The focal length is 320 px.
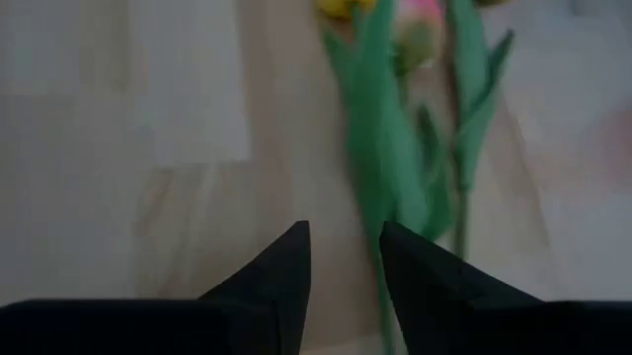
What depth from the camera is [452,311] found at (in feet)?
0.20

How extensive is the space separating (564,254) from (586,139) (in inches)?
2.72

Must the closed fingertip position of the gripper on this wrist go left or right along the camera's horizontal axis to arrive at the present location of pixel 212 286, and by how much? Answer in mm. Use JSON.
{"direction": "left", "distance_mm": 50}

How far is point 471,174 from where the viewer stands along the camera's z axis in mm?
154

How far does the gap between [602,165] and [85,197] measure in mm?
250

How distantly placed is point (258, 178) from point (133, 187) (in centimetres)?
4.7

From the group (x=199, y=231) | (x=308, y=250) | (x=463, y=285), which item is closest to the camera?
(x=463, y=285)

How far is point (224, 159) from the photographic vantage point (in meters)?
0.13

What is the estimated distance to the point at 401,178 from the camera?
0.13 m

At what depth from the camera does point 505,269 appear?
14.6cm

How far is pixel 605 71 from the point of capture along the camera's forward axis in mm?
194

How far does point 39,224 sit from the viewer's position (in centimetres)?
11.2

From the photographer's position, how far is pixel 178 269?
0.12 metres

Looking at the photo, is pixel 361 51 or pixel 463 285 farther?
pixel 361 51

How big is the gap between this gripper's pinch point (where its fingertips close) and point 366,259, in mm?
30

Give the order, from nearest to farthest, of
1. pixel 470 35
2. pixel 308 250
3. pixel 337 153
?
pixel 308 250, pixel 337 153, pixel 470 35

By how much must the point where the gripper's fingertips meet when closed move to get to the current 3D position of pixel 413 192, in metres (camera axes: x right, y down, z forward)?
(0.028, -0.013, 0.023)

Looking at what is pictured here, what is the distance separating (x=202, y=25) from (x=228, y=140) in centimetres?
5.7

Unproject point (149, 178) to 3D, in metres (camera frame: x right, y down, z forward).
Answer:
(-0.066, 0.000, 0.123)

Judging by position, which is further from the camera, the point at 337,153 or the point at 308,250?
the point at 337,153

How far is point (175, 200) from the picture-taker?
12.4 centimetres

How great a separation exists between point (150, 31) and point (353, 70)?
3.56 inches

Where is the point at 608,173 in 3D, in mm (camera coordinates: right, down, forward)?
(159, -3, 174)

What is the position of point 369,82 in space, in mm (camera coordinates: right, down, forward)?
(21, -40, 134)

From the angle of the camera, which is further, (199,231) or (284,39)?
(284,39)

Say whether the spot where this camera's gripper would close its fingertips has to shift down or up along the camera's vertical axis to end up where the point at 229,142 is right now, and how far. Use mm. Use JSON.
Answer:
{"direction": "up", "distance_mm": 34}

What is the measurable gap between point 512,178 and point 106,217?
18.0 centimetres
